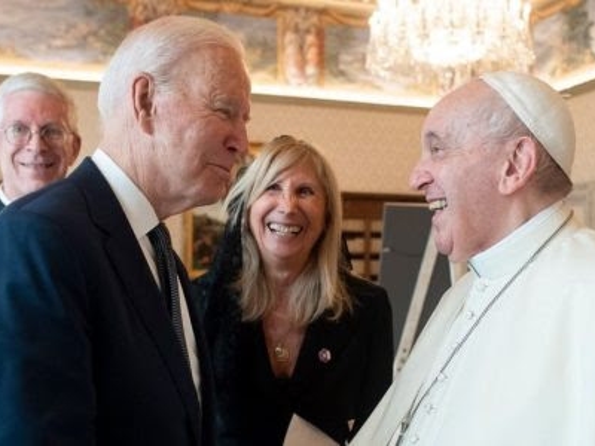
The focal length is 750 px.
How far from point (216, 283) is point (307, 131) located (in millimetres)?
10101

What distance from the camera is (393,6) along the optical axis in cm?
854

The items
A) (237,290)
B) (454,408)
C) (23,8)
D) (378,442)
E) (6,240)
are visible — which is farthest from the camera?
(23,8)

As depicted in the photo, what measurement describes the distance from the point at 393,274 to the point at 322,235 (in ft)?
9.37

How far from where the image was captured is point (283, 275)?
2768mm

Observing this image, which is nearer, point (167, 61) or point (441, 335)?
point (167, 61)

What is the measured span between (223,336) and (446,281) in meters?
2.97

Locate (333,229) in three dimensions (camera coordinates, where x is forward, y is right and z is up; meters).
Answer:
(2.82, 0.14, -0.03)

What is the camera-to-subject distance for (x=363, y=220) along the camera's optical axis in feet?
42.1

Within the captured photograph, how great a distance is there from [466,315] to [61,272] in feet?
4.53

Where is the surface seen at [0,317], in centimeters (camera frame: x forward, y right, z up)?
(119, -46, -15)

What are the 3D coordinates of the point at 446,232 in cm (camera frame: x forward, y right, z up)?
(214, 43, -3)

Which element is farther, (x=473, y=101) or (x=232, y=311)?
(x=232, y=311)

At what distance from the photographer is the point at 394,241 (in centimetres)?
560

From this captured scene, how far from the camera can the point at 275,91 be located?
12.5 m

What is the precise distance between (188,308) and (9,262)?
2.34 ft

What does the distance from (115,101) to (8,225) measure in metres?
0.40

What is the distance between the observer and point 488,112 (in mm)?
2018

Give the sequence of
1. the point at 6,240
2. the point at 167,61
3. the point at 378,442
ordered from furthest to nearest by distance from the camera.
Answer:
1. the point at 378,442
2. the point at 167,61
3. the point at 6,240

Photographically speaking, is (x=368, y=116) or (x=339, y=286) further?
(x=368, y=116)

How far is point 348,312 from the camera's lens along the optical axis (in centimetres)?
272

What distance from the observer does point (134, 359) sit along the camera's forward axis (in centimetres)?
136

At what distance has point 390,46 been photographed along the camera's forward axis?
8.78 m
